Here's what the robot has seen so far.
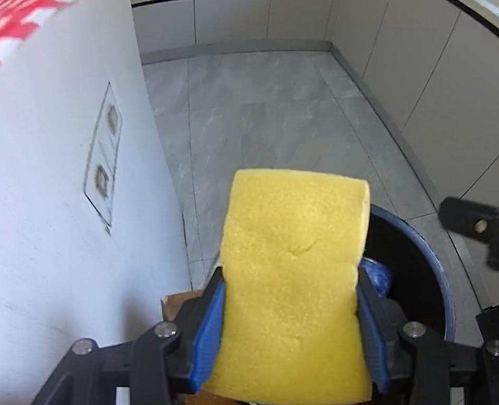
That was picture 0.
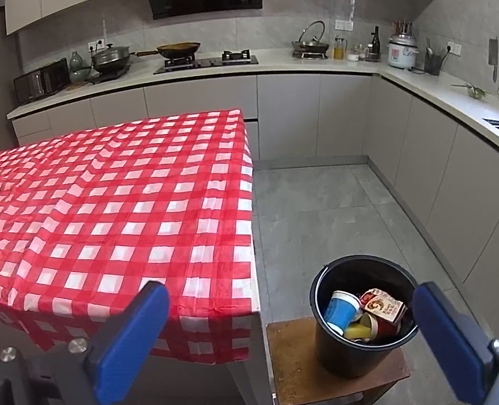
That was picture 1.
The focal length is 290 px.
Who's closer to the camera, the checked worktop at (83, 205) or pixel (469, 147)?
the checked worktop at (83, 205)
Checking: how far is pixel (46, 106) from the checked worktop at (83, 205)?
1.90 m
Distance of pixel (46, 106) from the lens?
1.72 m
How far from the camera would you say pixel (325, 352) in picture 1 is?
0.57 m
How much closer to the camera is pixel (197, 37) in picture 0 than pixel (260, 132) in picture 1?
0.51 m
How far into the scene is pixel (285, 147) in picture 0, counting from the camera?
1.22 m
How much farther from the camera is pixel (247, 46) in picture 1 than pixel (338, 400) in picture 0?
2.03 m
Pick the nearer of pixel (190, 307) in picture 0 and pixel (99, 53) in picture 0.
pixel (190, 307) in picture 0
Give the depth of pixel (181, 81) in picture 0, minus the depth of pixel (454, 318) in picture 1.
1.39 m
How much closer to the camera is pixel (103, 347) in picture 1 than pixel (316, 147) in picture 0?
1.15 m
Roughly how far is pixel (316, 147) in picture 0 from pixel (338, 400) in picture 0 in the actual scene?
1.22 m
